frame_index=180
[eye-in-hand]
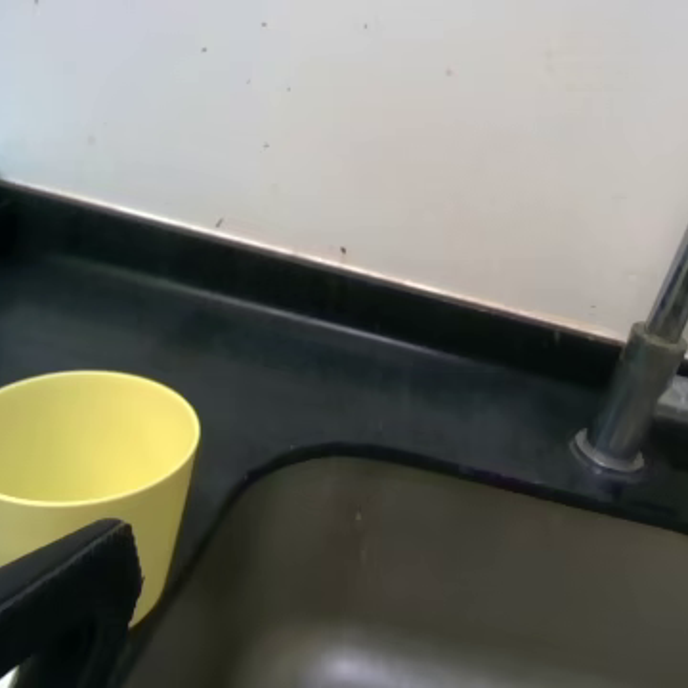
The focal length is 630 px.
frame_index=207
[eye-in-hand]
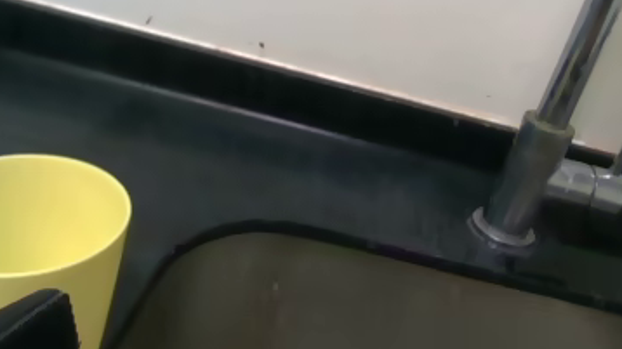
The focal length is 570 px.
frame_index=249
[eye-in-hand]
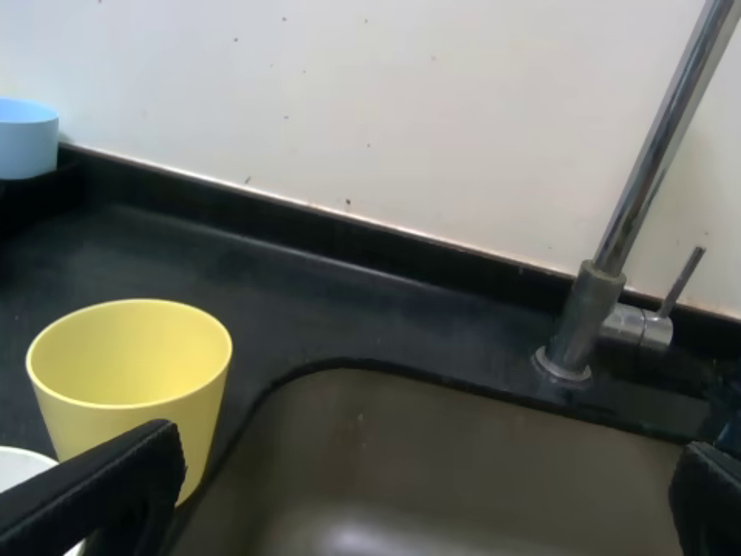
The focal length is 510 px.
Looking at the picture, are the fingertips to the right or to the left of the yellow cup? right
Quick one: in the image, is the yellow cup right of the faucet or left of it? left
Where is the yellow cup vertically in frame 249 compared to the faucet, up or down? down
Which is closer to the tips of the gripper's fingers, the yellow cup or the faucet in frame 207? yellow cup
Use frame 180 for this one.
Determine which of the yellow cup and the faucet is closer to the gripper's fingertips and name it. yellow cup
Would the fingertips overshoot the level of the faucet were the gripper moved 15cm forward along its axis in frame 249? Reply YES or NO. NO
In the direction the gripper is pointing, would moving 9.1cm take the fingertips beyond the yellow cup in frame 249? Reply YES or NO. NO
